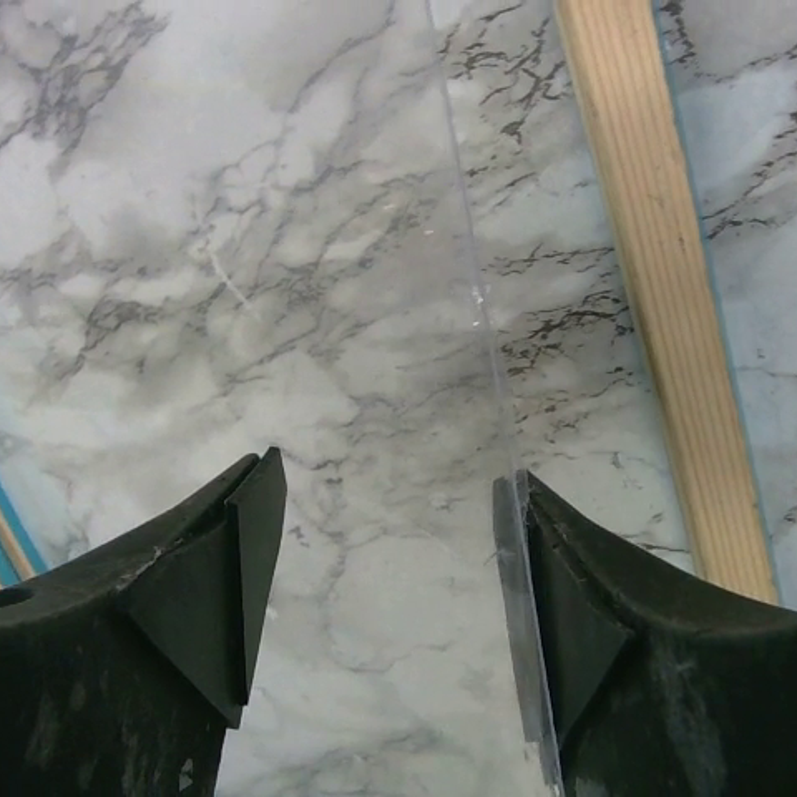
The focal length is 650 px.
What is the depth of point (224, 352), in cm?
22.1
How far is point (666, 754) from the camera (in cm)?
6.2
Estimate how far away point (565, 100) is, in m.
0.151
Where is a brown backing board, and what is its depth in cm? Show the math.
Pixel: (608, 34)
Edges: (633, 308), (710, 291)
Size in the image = sqrt((710 - 633)^2 + (308 - 291)^2) = 79 px
Real size: about 1.8 cm
Depth = focal length * real size / size in the image = 650 * 1.8 / 79 = 14.8 cm
